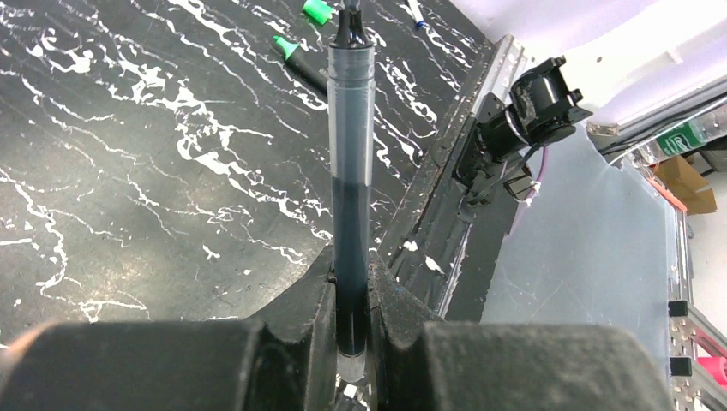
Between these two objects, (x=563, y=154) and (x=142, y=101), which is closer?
(x=142, y=101)

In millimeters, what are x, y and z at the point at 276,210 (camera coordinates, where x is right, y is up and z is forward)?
(-77, -1, 354)

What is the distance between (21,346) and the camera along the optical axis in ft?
0.773

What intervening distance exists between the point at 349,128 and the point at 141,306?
0.873 feet

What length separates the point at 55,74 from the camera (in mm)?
299

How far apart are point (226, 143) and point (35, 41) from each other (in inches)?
6.57

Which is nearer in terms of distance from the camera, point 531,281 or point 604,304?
point 531,281

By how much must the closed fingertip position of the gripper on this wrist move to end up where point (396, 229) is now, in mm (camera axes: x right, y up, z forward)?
(47, -5, 270)

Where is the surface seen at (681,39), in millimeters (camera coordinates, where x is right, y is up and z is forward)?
(308, 160, 347)

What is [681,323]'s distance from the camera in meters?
0.640

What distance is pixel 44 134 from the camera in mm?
282

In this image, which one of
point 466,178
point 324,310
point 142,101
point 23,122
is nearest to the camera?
point 324,310

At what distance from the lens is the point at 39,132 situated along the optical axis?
280 mm

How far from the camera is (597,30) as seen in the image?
2.075ft

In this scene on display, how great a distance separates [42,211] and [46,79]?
114mm

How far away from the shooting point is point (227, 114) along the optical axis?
0.363 m

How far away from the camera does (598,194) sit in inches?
26.27

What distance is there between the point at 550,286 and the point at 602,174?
322mm

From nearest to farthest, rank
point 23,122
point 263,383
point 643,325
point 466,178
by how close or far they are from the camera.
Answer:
point 263,383, point 23,122, point 466,178, point 643,325

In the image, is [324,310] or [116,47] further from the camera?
[116,47]

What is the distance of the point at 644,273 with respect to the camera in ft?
2.154

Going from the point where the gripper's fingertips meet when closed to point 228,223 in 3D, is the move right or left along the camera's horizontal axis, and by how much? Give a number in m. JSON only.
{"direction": "left", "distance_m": 0.111}

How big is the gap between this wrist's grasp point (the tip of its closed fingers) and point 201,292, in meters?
0.199

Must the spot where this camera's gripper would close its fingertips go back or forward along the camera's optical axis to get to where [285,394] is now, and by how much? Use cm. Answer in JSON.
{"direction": "back", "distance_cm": 10.5}

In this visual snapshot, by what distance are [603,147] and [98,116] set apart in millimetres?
826

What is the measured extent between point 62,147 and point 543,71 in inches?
19.06

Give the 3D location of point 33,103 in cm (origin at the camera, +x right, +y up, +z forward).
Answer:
(-25.2, 8.3, 28.5)
